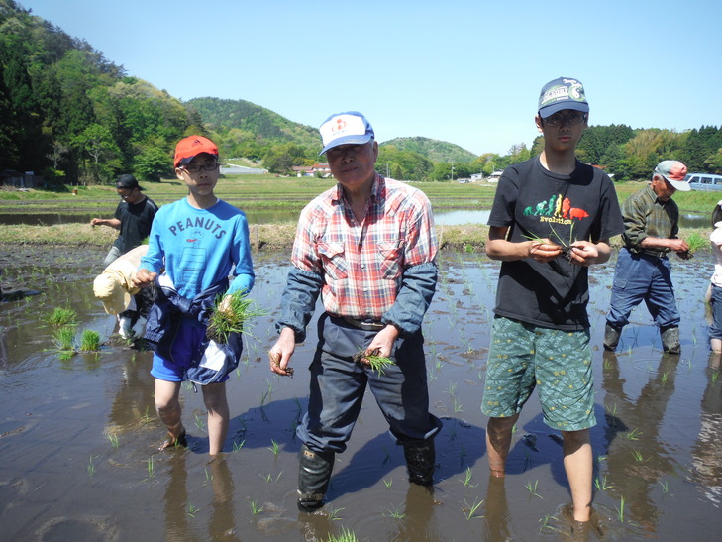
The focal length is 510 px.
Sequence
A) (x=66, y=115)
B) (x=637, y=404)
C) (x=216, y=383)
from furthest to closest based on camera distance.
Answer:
(x=66, y=115), (x=637, y=404), (x=216, y=383)

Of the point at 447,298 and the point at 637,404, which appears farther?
the point at 447,298

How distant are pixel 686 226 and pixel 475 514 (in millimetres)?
18899

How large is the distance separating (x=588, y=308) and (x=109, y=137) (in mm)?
63387

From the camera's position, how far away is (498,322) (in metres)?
2.71

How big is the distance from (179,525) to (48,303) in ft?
19.5

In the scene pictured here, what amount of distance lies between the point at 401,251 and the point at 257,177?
7099cm

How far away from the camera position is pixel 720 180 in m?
35.8

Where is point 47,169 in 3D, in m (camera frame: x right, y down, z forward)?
(-27.66, -8.90, 44.62)

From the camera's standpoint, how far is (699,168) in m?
64.7

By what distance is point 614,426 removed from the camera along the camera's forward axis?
12.2ft

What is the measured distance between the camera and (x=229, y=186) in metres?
49.4

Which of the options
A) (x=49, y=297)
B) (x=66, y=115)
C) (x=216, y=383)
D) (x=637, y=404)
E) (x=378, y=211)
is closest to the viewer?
(x=378, y=211)

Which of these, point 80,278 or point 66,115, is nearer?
point 80,278

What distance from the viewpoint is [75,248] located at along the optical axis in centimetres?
1301

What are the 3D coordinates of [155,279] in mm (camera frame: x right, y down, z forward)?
(-1198, 52, 2961)

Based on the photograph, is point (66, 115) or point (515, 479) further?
point (66, 115)

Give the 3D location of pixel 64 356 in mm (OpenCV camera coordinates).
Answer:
(-2978, 856, 5094)

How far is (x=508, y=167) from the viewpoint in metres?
2.67

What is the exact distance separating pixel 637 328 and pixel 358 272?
5186 mm

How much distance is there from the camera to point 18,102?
146ft

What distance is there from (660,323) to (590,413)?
11.0 feet

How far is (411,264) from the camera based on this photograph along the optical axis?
248 cm
